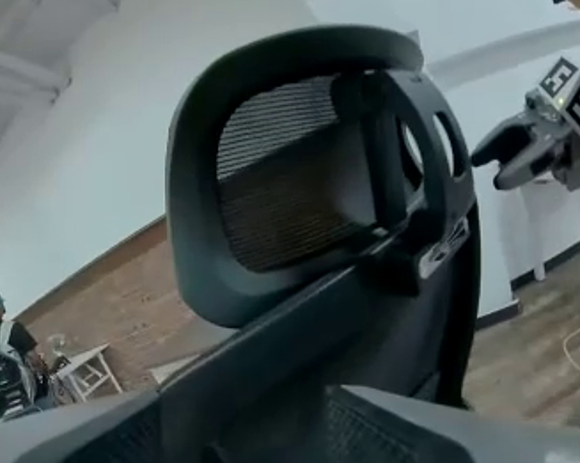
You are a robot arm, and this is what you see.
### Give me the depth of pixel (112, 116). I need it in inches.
59 inches

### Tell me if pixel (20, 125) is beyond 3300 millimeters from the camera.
no

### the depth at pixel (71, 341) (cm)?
191 centimeters

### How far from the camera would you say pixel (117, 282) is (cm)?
179 centimeters

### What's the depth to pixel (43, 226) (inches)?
66 inches

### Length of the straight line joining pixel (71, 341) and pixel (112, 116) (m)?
2.12 meters

